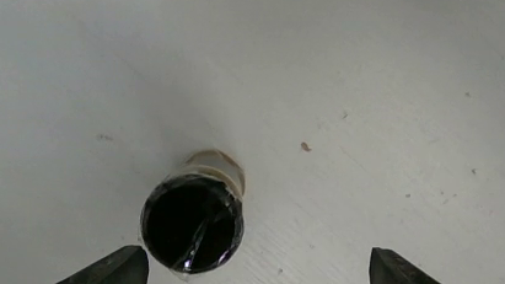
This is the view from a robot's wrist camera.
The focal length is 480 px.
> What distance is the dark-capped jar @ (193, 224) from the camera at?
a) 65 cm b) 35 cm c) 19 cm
c
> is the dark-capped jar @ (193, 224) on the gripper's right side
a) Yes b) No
b
